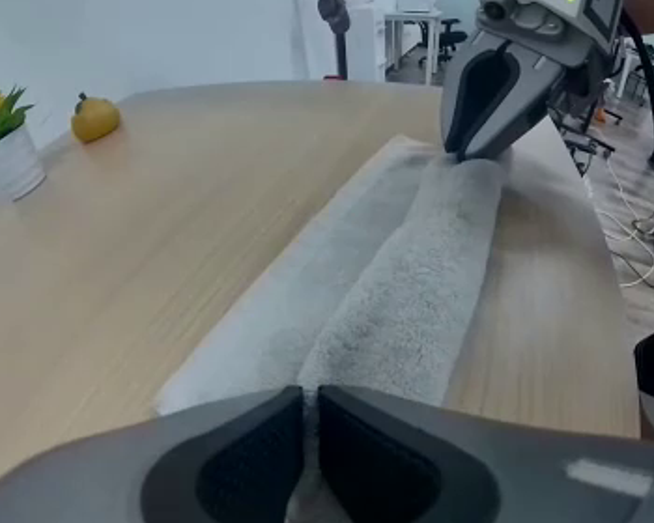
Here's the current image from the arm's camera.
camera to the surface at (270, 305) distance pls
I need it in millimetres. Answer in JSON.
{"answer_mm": 152}
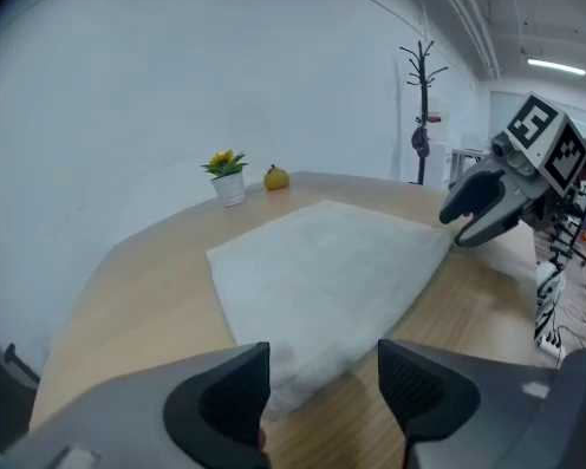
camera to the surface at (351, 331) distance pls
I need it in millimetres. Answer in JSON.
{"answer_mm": 127}
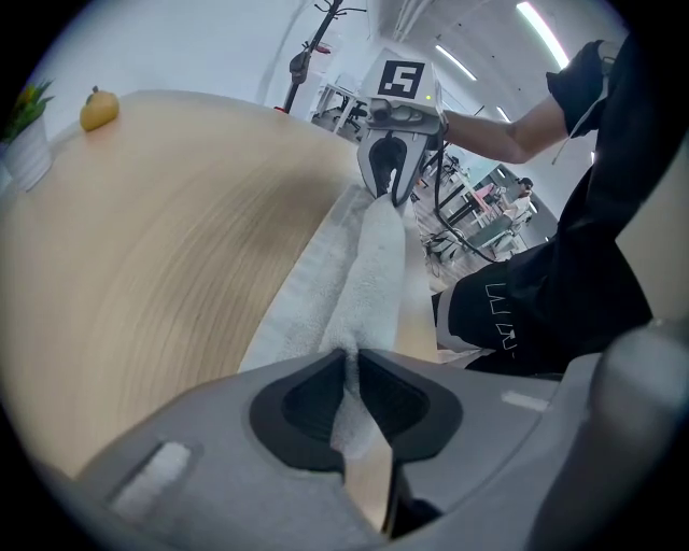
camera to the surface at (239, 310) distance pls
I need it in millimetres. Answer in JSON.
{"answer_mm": 101}
